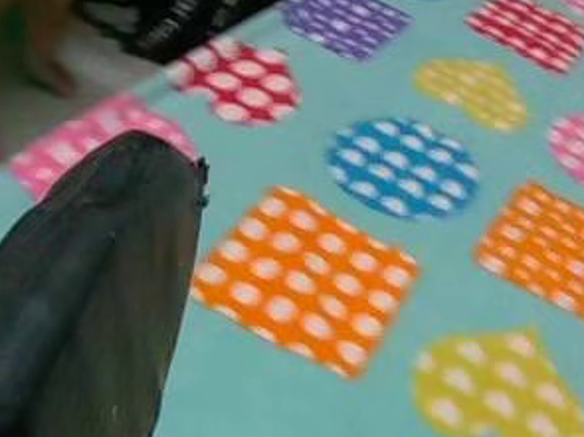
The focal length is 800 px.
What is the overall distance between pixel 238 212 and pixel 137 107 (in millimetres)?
131

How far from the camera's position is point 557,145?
76.5 cm

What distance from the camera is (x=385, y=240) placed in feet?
2.037

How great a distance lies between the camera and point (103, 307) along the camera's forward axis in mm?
73

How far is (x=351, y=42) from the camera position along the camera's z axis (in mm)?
814

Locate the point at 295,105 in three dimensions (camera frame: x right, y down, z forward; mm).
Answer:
(4, -101, 718)

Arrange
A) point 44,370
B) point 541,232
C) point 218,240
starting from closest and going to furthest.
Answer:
1. point 44,370
2. point 218,240
3. point 541,232

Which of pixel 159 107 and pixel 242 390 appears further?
pixel 159 107

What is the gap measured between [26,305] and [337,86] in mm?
704

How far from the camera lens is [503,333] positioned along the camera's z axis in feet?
1.888

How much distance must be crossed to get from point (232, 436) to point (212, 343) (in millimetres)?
65

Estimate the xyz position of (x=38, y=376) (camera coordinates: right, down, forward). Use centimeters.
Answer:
(-1.8, 1.1, 6.4)

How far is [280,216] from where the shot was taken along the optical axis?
2.020 ft

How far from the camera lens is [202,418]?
48.2 centimetres

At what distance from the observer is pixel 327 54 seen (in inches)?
31.12

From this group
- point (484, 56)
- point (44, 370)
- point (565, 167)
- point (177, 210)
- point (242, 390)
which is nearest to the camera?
point (44, 370)

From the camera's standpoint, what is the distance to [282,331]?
53.7cm

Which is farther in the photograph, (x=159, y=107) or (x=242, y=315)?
(x=159, y=107)

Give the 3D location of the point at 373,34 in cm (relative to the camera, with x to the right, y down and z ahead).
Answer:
(8.6, -19.5, 83.7)

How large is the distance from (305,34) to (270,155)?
19.8 centimetres

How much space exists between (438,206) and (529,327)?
13.1cm

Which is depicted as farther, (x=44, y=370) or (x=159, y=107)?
(x=159, y=107)

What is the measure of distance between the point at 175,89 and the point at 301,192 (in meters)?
0.148
